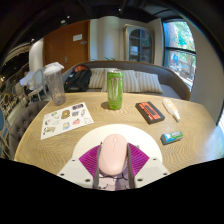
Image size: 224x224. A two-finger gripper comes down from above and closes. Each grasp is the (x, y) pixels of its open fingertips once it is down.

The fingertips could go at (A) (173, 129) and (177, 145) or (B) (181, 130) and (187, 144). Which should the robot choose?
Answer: A

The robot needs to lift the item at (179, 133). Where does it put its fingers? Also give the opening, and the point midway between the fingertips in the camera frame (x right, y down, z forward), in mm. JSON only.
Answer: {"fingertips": [[169, 132], [175, 144]], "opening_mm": 51, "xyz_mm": [195, 85, 222]}

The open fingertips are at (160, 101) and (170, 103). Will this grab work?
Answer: No

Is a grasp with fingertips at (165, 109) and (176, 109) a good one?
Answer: Yes

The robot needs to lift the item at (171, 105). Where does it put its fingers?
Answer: [[164, 110], [178, 112]]

